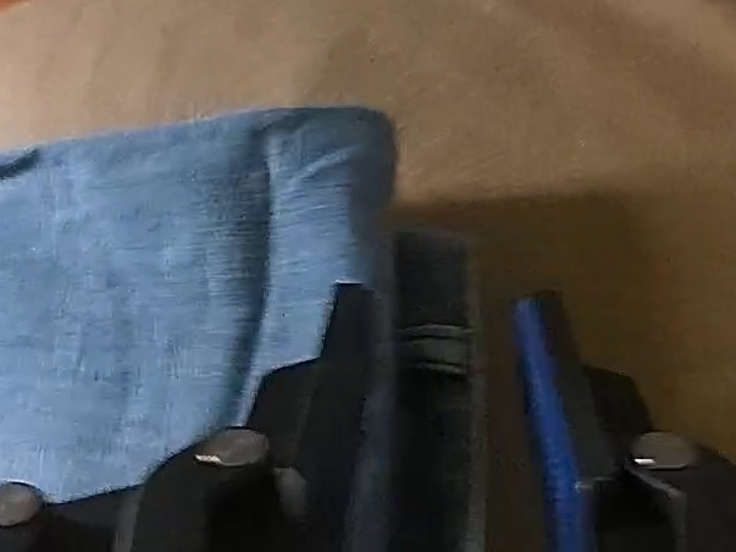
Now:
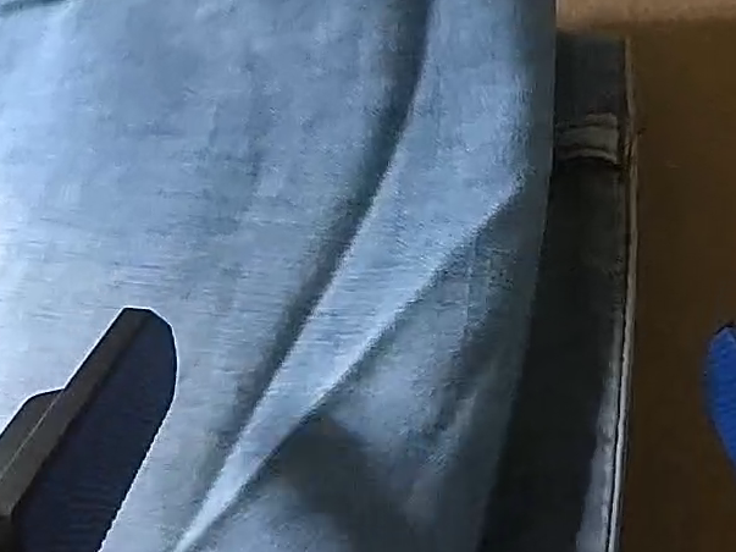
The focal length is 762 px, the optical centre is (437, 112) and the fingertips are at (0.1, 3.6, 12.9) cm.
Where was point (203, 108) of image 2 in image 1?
[69, 324]
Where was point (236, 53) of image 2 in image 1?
[95, 268]
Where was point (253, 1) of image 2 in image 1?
[105, 216]
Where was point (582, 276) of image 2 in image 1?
[434, 495]
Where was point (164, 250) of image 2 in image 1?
[48, 469]
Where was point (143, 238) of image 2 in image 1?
[28, 455]
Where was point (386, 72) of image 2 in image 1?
[234, 299]
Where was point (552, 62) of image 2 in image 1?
[391, 286]
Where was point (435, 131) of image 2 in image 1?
[283, 362]
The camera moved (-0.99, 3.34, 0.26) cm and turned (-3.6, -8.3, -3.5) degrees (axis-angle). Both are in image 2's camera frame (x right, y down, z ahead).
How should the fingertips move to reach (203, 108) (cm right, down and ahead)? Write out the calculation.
In image 1: (69, 324)
Lens distortion: too large to triangulate
Estimated depth: about 16.6 cm
Right of the camera: about -5.3 cm
Down from the camera: about -0.1 cm
From the fingertips = (right, down, depth) - fingertips = (-5.3, -0.1, 16.6) - (0.1, 3.6, 12.9) = (-5.4, -3.7, 3.7) cm
Would closing now pinch that exact spot? no
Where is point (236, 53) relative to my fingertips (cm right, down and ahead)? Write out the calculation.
In image 1: (95, 268)
Lens distortion: too large to triangulate
Estimated depth: about 16.9 cm
Right of the camera: about -4.6 cm
Down from the camera: about -1.4 cm
From the fingertips = (right, down, depth) - fingertips = (-4.6, -1.4, 16.9) - (0.1, 3.6, 12.9) = (-4.7, -5.0, 4.0) cm
Would closing now pinch that exact spot? no
